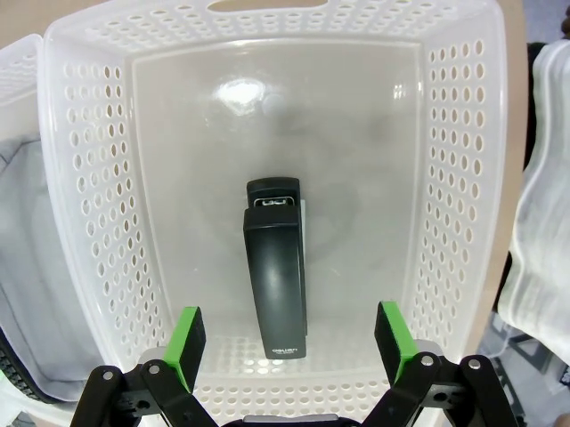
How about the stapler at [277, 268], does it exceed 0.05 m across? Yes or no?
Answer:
No.
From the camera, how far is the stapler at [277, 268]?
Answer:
Somewhere near 169 mm.
